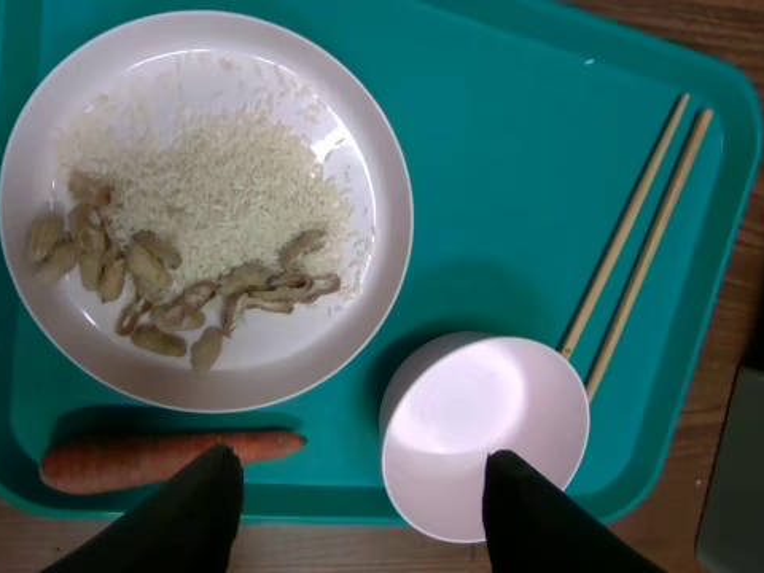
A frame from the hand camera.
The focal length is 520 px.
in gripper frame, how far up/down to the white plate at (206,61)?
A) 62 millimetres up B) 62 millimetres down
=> A) 62 millimetres up
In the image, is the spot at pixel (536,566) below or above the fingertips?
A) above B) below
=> B) below
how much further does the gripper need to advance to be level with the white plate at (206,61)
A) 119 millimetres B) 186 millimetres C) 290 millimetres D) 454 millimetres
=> B) 186 millimetres
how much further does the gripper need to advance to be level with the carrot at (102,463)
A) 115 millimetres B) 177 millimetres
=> A) 115 millimetres
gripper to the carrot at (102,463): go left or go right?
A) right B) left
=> B) left
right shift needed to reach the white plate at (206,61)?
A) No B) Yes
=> A) No
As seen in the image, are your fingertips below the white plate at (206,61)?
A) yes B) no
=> A) yes
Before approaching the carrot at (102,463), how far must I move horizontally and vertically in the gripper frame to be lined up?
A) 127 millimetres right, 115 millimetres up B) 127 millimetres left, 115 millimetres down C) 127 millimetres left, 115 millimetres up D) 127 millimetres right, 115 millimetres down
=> B) 127 millimetres left, 115 millimetres down
